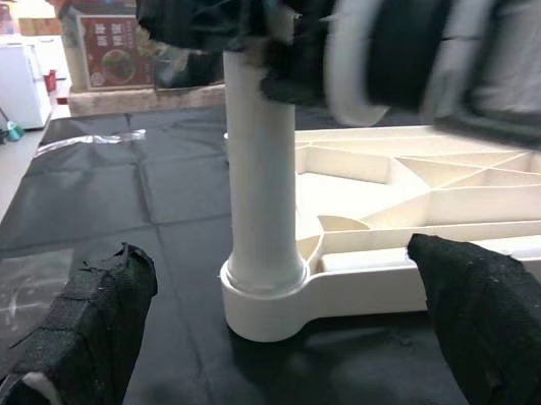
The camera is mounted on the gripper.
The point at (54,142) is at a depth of 65.5 cm.
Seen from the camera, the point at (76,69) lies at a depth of 113.3 cm.
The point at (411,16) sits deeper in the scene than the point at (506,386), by 5.8 cm.
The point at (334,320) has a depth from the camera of 25.6 cm.
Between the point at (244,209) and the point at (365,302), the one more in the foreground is the point at (244,209).
